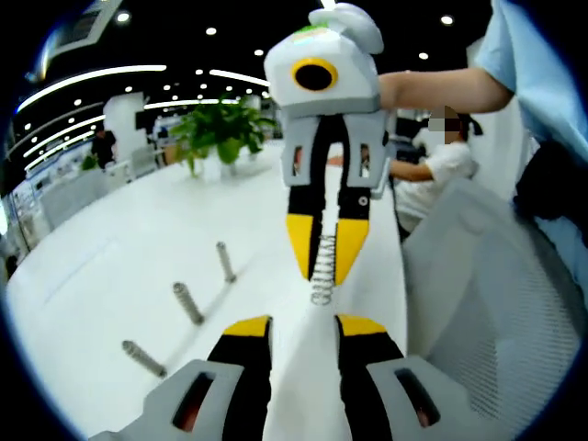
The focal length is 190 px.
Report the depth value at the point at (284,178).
146 mm
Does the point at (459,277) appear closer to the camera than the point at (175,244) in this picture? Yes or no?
yes
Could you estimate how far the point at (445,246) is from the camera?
206 mm
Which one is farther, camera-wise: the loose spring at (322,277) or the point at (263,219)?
the point at (263,219)
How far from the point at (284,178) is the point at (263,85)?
6257 mm
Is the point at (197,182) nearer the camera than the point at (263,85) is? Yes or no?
yes
